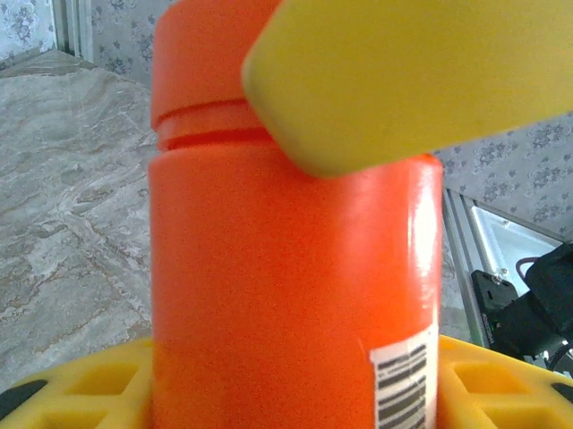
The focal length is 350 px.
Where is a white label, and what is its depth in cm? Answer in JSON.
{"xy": [406, 364], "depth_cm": 5.3}
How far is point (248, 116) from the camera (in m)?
0.049
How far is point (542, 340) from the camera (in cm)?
40.5
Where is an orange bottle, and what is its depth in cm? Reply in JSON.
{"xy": [295, 290], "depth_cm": 4.8}
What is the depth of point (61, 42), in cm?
59.8
